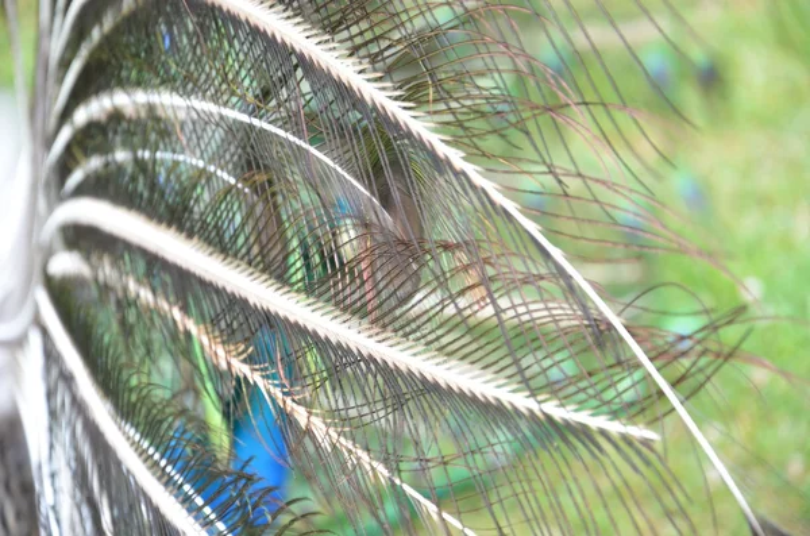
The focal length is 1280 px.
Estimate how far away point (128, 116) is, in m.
0.71
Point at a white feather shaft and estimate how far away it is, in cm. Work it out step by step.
Position in the image: (312, 312)
Edge pixels: (64, 204), (658, 436)
Apparent size = √((658 − 64)² + (436 − 204)²) = 638 px
Physical size ≈ 31.0 cm
Depth = focal length × physical size ÷ apparent size = 1280 × 31.0 ÷ 638 = 62.2 cm
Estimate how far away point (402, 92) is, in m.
0.58
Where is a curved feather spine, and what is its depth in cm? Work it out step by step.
Position in the image: (465, 168)
Edge pixels: (205, 0), (756, 524)
Apparent size = √((756 − 205)² + (524 − 0)²) = 760 px
Physical size ≈ 34.9 cm
Depth = focal length × physical size ÷ apparent size = 1280 × 34.9 ÷ 760 = 58.8 cm
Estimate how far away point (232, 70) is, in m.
0.64
